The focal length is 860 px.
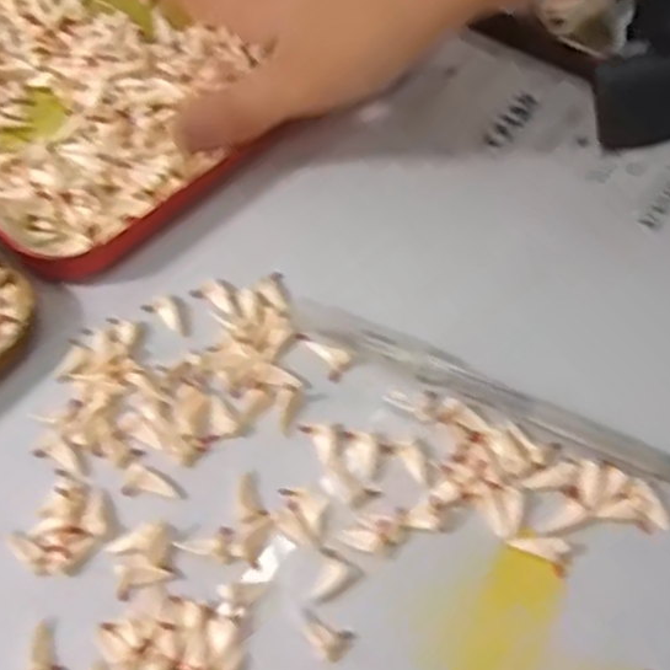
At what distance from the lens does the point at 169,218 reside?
31.4 cm

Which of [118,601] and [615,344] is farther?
[615,344]

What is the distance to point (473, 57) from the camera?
35.9cm

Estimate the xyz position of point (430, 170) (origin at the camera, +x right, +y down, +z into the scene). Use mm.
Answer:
(34, -62, 331)

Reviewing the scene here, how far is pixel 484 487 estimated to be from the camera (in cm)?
26.9

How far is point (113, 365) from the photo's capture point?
278mm

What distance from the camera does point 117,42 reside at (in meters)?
0.34

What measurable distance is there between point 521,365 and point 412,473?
0.06m

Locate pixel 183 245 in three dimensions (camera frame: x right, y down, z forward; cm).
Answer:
(-5.7, -3.3, 31.5)

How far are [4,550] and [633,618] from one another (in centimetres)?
18.9

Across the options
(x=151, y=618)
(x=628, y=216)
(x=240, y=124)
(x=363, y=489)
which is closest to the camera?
(x=151, y=618)

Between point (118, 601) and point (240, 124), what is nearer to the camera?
point (118, 601)

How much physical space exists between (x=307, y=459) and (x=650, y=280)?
0.14m

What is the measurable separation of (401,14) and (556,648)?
0.19 m

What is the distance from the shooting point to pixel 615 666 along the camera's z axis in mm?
252

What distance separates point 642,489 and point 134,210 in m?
0.19

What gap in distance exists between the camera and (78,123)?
0.32 meters

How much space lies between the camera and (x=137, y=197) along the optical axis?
30.9 centimetres

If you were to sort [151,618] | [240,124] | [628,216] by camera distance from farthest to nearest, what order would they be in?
[628,216] > [240,124] > [151,618]

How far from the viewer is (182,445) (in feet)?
0.88

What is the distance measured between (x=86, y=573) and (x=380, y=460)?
0.315 ft

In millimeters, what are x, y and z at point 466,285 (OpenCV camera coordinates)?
(46, -18, 319)

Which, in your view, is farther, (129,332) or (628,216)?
(628,216)
